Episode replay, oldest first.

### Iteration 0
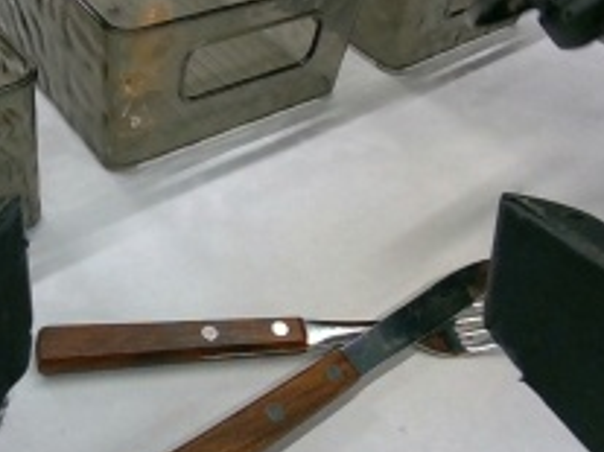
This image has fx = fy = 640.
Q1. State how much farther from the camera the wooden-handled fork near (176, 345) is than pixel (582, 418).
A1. Roughly 139 millimeters


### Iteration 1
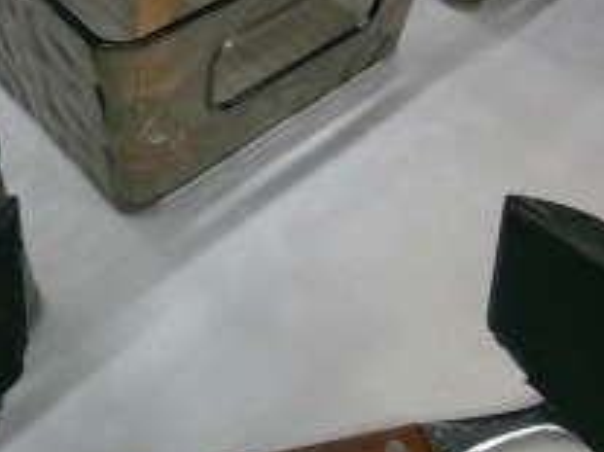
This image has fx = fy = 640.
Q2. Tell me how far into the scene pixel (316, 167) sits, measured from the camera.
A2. Roughly 242 millimeters

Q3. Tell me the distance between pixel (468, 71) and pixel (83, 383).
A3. Roughly 206 millimeters

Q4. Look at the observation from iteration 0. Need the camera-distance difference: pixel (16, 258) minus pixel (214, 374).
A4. Roughly -142 millimeters

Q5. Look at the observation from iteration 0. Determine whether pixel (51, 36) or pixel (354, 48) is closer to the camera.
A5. Pixel (51, 36)

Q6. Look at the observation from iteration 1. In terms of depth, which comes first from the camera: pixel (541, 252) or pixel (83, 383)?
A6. Pixel (541, 252)

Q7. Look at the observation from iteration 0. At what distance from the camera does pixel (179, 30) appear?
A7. Roughly 251 millimeters

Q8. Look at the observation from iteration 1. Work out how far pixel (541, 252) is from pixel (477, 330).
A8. Roughly 128 millimeters

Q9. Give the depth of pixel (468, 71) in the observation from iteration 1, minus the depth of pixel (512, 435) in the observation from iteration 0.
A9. 40 millimeters

